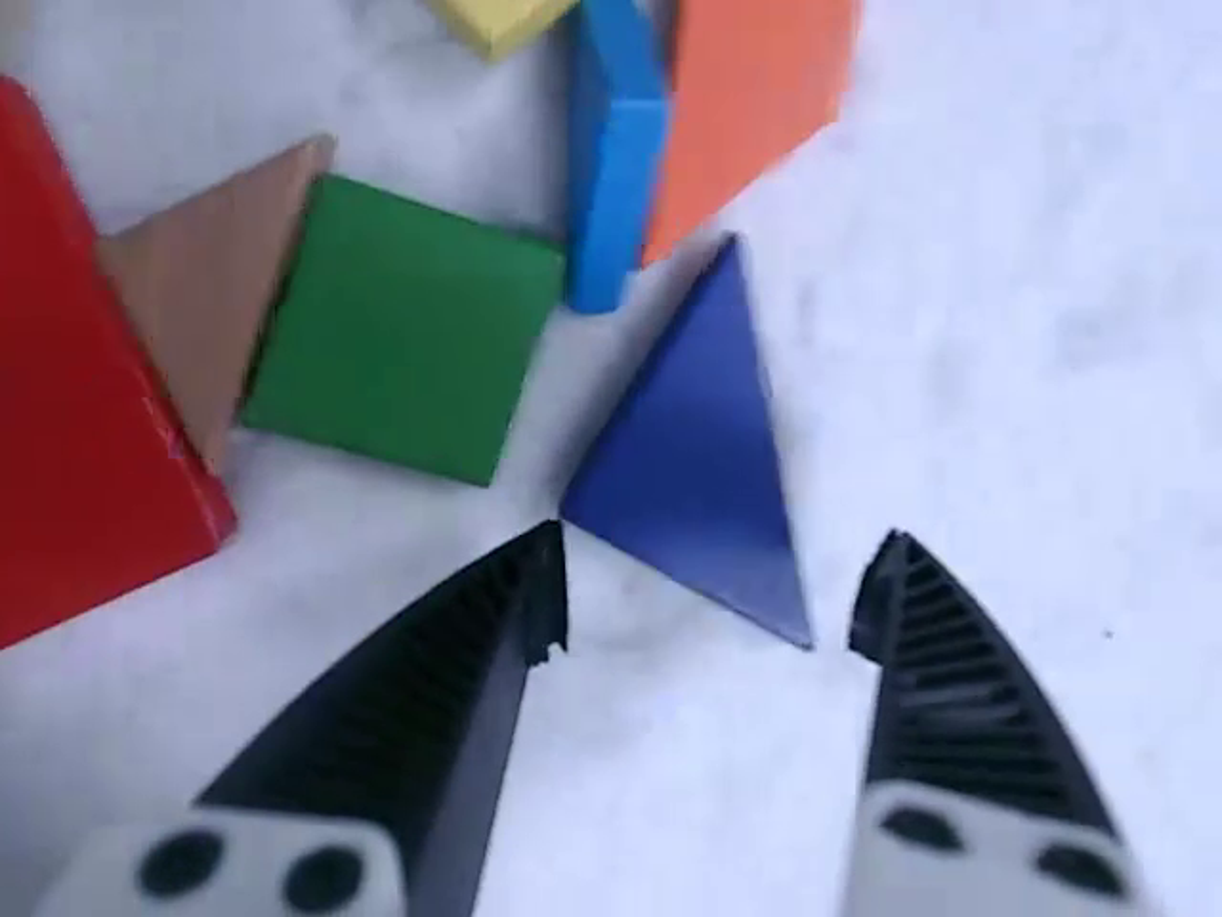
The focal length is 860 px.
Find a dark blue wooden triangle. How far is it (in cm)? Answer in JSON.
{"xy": [692, 461], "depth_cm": 13.3}
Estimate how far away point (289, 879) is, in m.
0.072
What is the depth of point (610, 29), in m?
0.114
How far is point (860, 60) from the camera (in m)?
0.131
